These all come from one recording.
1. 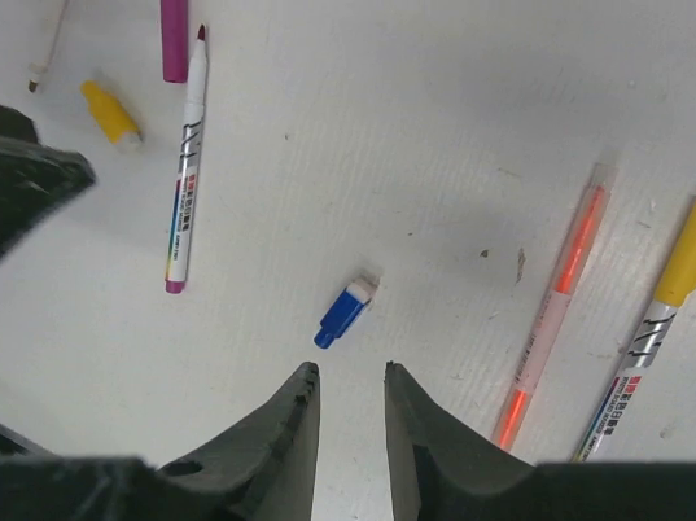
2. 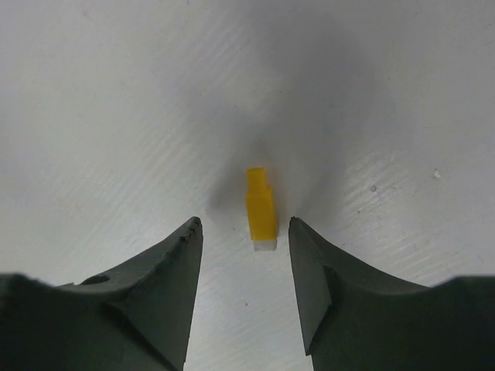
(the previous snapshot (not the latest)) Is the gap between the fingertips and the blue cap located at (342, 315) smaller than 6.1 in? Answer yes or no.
Yes.
